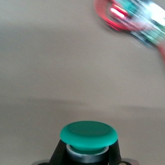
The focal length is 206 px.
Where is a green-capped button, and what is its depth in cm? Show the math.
Location: (88, 136)
Opposite edges: (59, 135), (117, 135)
Apparent size = 117 - 59 = 58 px
Real size: about 3.6 cm
Distance = focal length * real size / apparent size = 206 * 3.6 / 58 = 12.8 cm
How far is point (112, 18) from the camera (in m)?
0.191
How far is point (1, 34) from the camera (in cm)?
19.9
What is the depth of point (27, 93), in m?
0.211
